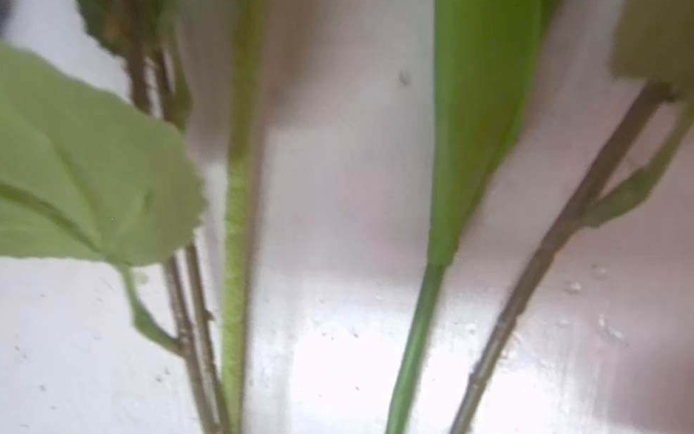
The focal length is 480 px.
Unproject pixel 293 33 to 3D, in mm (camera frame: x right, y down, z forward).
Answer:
(-13, -43, 125)

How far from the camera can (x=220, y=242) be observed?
0.490ft

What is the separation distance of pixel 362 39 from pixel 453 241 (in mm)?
51

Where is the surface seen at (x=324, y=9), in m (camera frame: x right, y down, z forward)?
(-0.005, -0.046, 0.120)

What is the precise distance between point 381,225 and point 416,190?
0.043 ft

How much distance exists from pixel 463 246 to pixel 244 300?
0.233 feet

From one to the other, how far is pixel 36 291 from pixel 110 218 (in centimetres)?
13.0

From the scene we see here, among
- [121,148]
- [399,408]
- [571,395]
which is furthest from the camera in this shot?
[399,408]

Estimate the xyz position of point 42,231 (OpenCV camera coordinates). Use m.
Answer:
(-0.066, 0.004, 0.106)

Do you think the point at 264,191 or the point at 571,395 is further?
the point at 264,191

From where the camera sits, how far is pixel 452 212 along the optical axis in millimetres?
112

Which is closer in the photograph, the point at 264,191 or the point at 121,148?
the point at 121,148

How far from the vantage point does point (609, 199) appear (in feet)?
0.330

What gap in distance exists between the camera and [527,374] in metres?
0.116

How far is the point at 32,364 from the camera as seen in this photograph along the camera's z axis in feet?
0.699

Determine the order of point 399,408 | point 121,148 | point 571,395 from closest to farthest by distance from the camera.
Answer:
1. point 121,148
2. point 571,395
3. point 399,408

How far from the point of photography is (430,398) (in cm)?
12.9

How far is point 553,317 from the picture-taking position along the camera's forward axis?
11.1 centimetres

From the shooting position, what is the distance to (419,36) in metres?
0.112

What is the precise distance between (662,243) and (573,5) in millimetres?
49

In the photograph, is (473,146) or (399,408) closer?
(473,146)

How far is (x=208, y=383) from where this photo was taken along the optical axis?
0.162m
